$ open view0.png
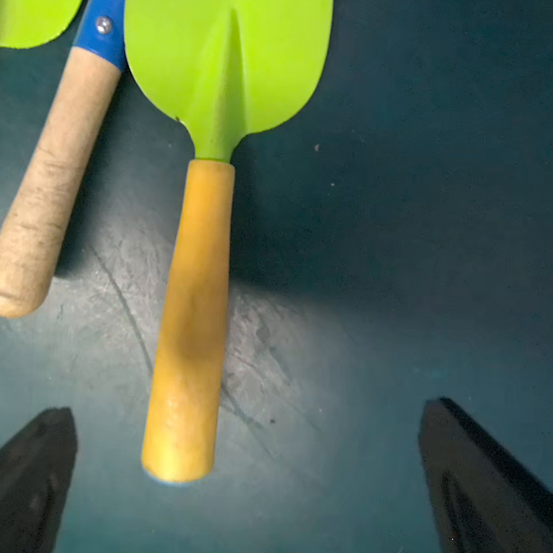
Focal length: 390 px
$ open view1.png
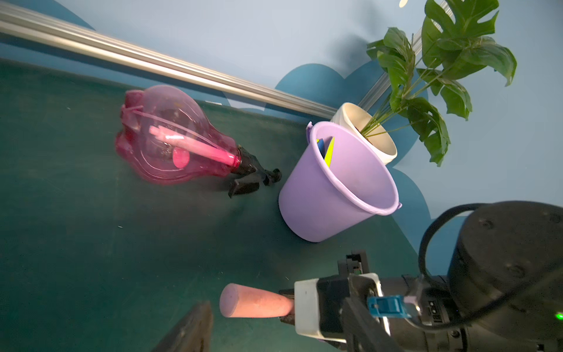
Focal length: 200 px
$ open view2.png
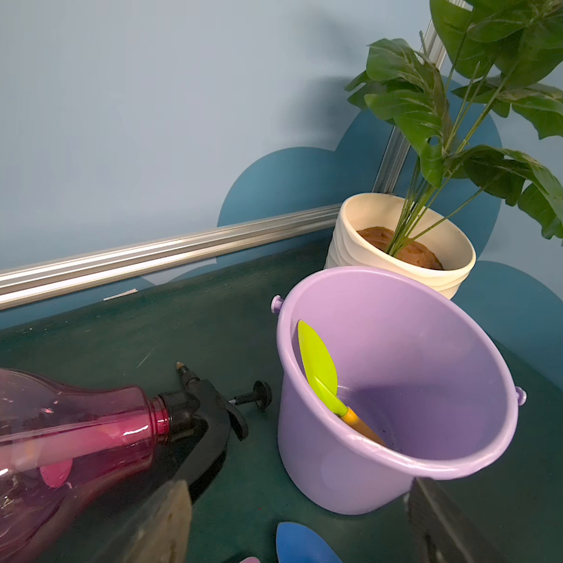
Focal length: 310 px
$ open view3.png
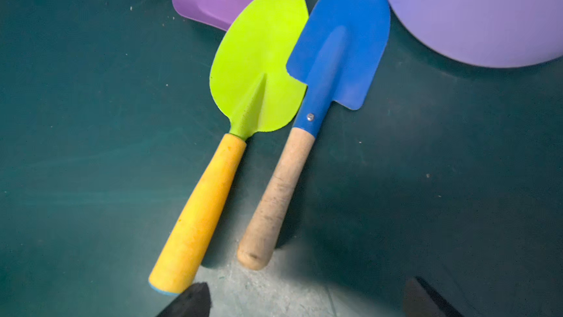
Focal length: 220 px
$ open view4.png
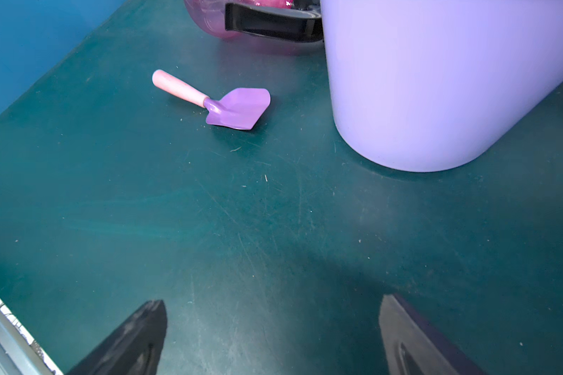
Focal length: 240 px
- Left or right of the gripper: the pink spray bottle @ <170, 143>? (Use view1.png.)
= left
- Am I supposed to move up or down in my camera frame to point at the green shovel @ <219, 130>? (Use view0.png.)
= up
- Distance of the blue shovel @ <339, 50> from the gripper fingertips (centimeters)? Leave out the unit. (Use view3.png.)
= 15
